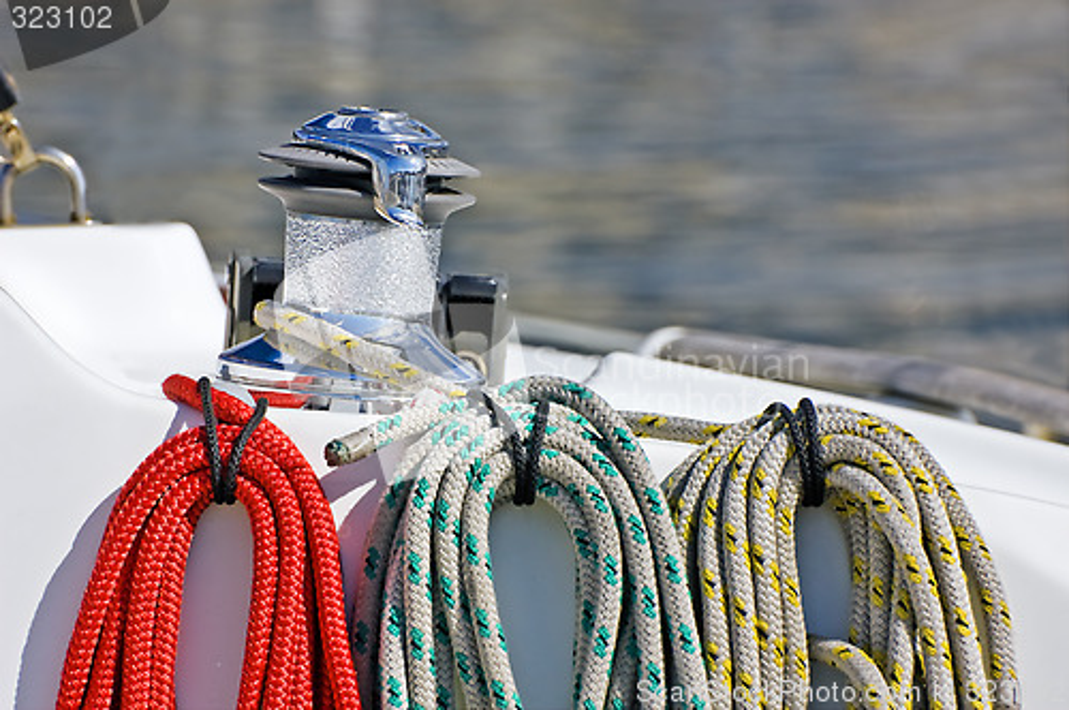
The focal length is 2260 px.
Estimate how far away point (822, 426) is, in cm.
124.7
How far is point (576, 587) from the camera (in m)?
1.20
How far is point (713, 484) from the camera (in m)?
1.23
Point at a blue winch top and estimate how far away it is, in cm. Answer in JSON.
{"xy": [368, 167], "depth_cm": 126.5}
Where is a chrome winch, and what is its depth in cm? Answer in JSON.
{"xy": [355, 266], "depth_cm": 130.7}
